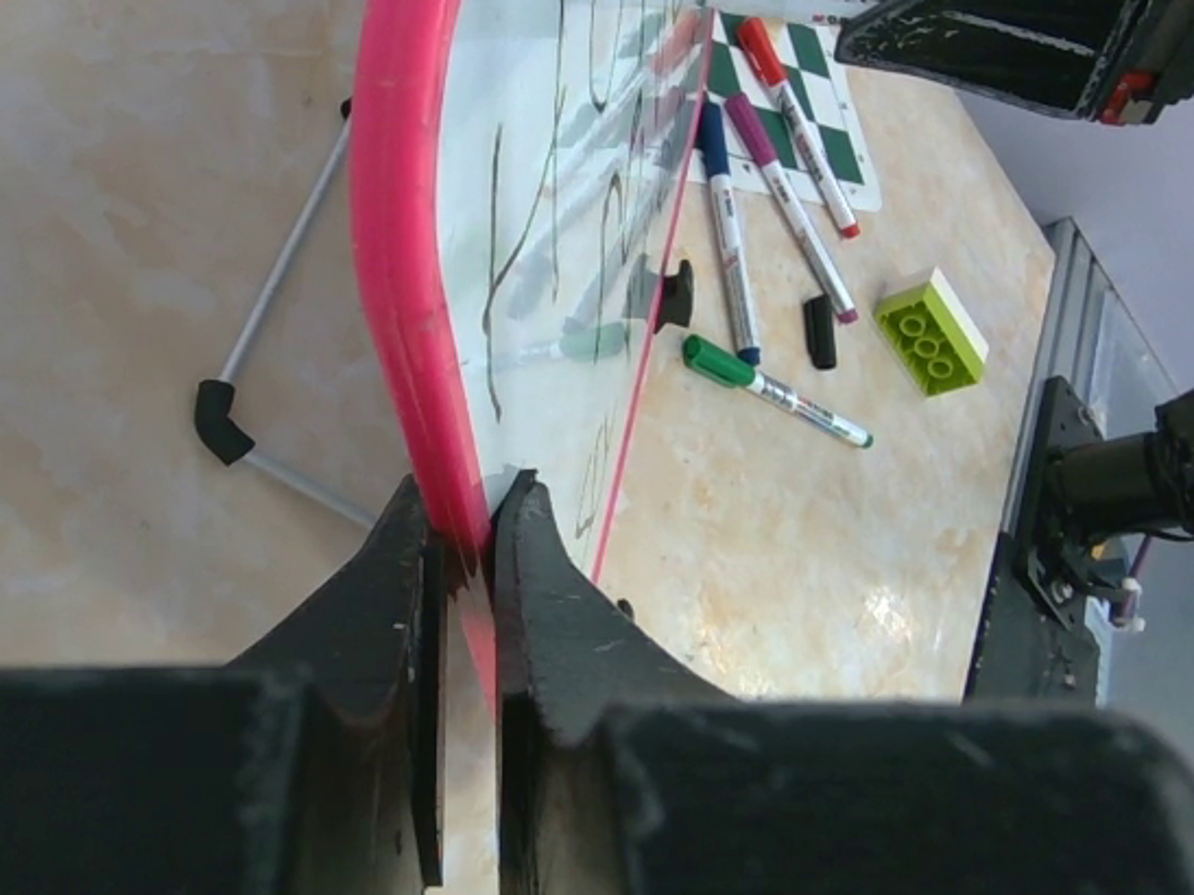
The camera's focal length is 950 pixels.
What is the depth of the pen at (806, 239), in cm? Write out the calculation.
Actual size ≈ 14.0 cm
Edge pixels: (732, 97), (849, 321)
Size in pixels = √((849 − 732)² + (321 − 97)²) = 253 px
Distance from the camera = focal length × actual size ÷ size in pixels = 950 × 14.0 ÷ 253 = 52.6 cm
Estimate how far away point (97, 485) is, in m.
0.258
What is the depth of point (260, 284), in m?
0.307
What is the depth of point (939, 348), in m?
0.553
